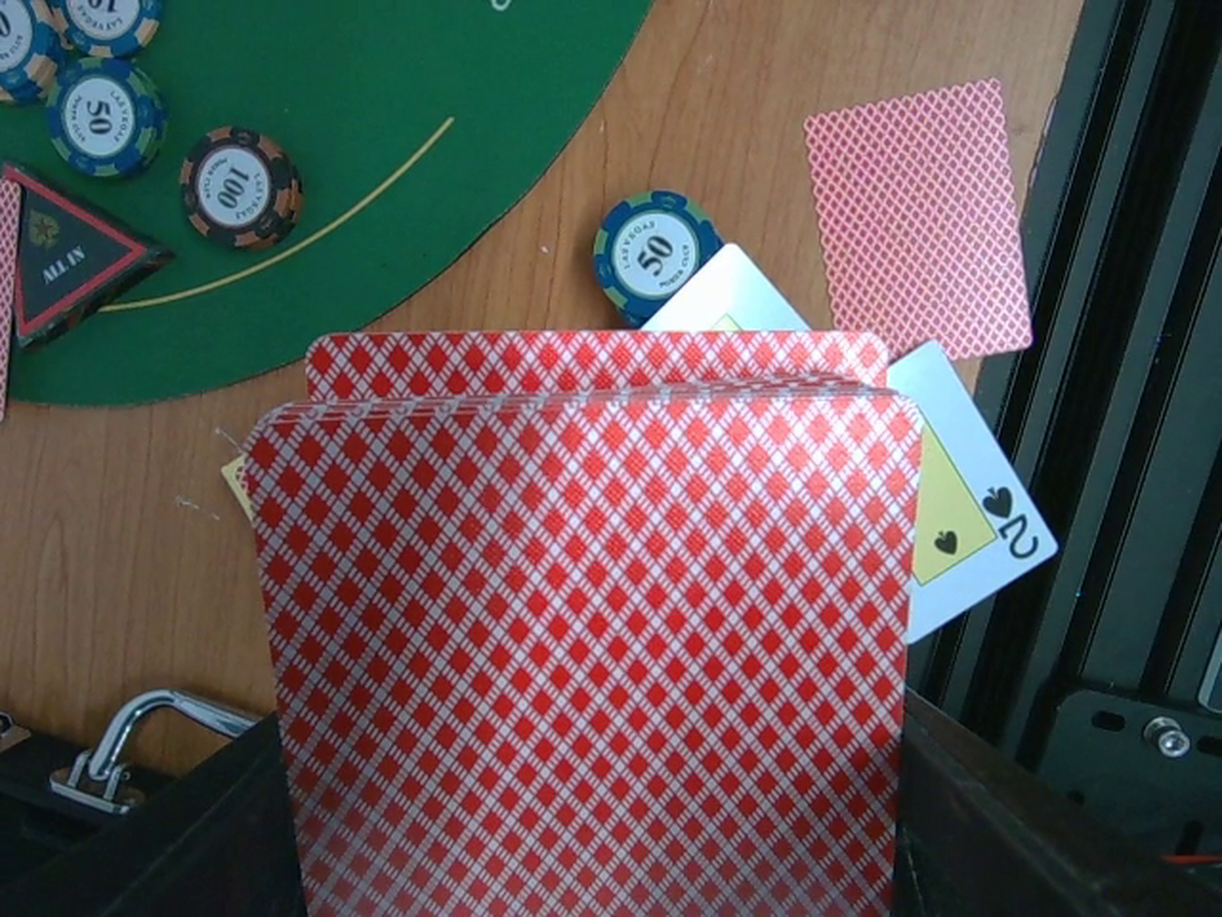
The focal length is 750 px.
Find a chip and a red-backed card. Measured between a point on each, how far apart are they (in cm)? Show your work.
Chip: at (655, 239), depth ≈ 23.6 cm
Red-backed card: at (913, 182), depth ≈ 24.5 cm
Offset across the image ≈ 8.9 cm
Depth offset = 24.5 - 23.6 = 0.9 cm
Total distance = sqrt(offset across the image^2 + depth offset^2) = sqrt(8.9^2 + 0.9^2) = 8.9 cm
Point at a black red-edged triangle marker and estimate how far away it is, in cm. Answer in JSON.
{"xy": [79, 256], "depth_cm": 26.5}
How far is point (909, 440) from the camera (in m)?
0.072
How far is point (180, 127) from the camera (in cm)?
26.6
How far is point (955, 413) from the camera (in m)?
0.250
